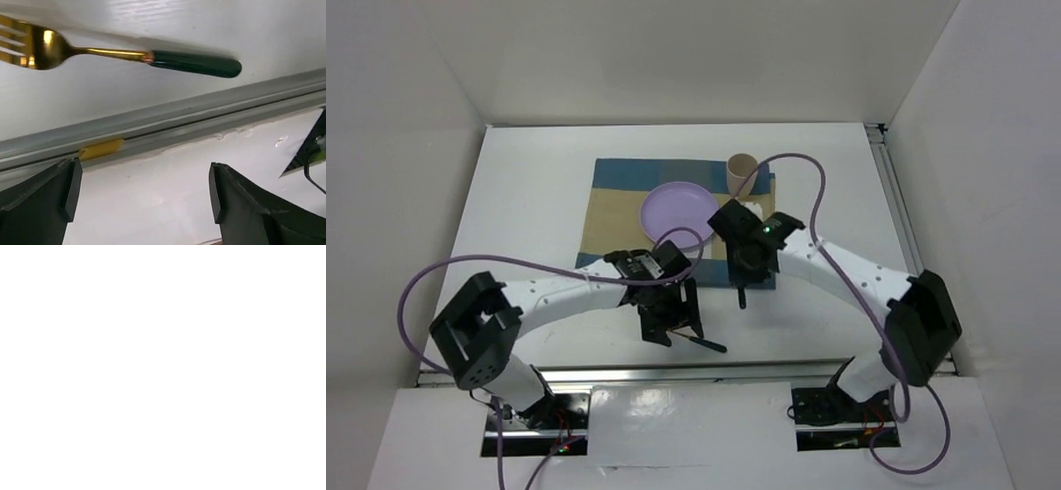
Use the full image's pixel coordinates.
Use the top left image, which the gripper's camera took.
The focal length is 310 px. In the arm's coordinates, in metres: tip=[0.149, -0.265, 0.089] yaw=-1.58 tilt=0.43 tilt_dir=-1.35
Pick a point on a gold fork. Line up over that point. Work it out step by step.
Gold fork: pixel (94, 53)
Going straight down, the gripper lands at: (97, 79)
Offset right in the picture ≈ -0.002 m
Offset up in the picture ≈ 0.028 m
Picture right, in the arm's axes = (cos(yaw), sin(yaw)) = (cos(-1.58), sin(-1.58)) = (-0.009, -1.000)
Picture up, in the arm's axes = (-sin(yaw), cos(yaw)) = (1.000, -0.009)
Move = offset right × picture right + offset up × picture up = -0.002 × (-0.009, -1.000) + 0.028 × (1.000, -0.009) = (0.028, 0.002) m
Goal = tip + move = (0.149, -0.265) + (0.028, 0.002) = (0.177, -0.263) m
Length of the move = √(0.028² + 0.002²) = 0.028 m
Lined up before moving (within 0.02 m)? 0.028 ≥ 0.02, so no
